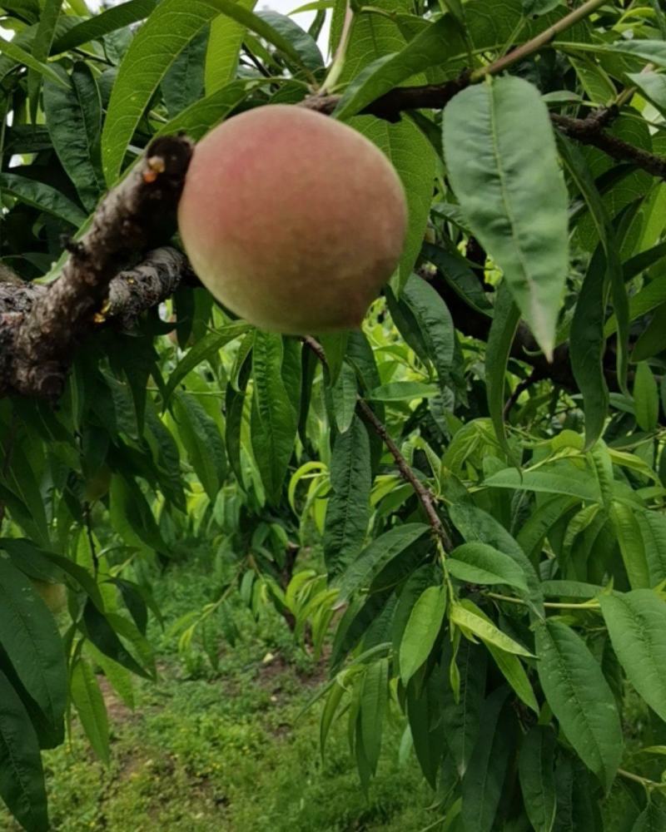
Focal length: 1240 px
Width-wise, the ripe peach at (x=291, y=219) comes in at 7 cm.
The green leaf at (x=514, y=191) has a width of 3 cm.
